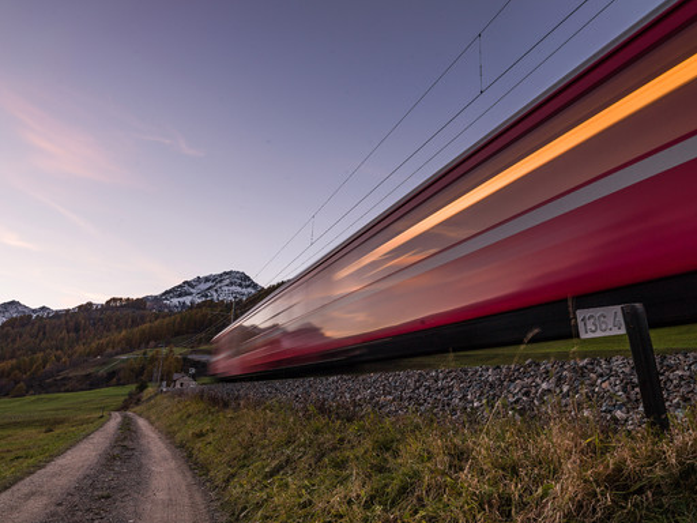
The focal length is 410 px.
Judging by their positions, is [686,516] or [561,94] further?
[561,94]

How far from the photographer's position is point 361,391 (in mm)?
15516

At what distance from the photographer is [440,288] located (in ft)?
17.4

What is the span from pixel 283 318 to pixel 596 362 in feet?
25.9

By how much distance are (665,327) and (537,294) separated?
3.32ft

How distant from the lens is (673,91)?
3221 mm

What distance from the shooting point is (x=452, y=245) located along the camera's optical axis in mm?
5130

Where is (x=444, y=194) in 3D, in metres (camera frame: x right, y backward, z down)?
(1.23, -5.39, -0.87)

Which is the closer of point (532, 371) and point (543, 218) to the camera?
point (543, 218)

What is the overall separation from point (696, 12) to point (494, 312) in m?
2.99

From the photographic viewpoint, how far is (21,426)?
45192mm

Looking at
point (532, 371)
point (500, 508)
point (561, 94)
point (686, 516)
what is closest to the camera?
point (686, 516)

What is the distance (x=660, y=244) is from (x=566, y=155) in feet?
3.75

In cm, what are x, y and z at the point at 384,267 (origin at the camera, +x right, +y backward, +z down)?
(55, -649, 9)

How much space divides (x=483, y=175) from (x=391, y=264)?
80.0 inches

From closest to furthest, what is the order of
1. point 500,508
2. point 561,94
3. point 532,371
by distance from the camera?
point 500,508 < point 561,94 < point 532,371

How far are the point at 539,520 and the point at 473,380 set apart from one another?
992cm

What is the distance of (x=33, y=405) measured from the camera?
72060mm

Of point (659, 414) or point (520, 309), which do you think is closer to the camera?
point (659, 414)

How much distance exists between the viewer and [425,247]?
5621 millimetres

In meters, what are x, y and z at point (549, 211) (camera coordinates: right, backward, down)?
(1.92, -4.04, -0.48)

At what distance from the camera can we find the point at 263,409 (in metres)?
11.5

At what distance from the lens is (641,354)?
11.6ft
